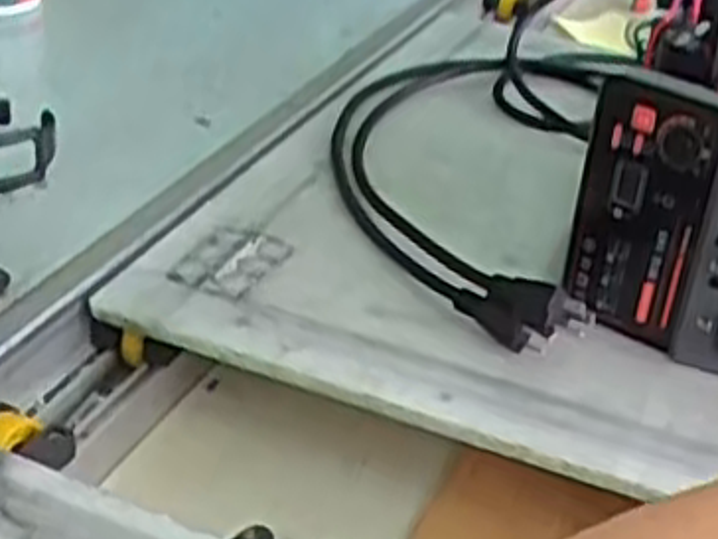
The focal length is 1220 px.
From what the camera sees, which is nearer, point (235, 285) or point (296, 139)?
point (235, 285)

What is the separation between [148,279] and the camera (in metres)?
0.739

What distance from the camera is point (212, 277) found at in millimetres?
736

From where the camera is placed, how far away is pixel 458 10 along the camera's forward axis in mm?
1137

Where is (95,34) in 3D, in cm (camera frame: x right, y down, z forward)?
(-22.6, -20.2, 105.5)

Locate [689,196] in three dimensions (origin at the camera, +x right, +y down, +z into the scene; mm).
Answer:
(180, -40, 659)

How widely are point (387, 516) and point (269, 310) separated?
5.38 inches

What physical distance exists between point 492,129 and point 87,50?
1.190ft

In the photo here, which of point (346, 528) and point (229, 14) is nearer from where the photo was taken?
point (346, 528)

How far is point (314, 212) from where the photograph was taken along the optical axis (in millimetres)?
798

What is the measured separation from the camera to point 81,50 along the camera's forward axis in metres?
1.057

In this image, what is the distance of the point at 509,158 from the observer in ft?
3.003

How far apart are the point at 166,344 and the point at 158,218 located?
11.9 cm

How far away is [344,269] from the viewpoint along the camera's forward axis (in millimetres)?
752

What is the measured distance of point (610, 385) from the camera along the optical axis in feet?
2.214

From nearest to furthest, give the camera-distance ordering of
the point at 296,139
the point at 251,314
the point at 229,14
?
the point at 251,314, the point at 296,139, the point at 229,14

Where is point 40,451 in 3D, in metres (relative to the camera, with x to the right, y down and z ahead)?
(-0.163, 0.093, 0.622)

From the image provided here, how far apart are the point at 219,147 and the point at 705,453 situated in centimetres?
40.4

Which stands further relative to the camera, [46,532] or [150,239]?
[150,239]

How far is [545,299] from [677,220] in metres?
0.089

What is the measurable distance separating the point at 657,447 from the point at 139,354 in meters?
0.305

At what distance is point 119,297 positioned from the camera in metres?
0.717

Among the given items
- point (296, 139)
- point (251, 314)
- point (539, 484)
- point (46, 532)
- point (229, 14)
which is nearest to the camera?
point (46, 532)
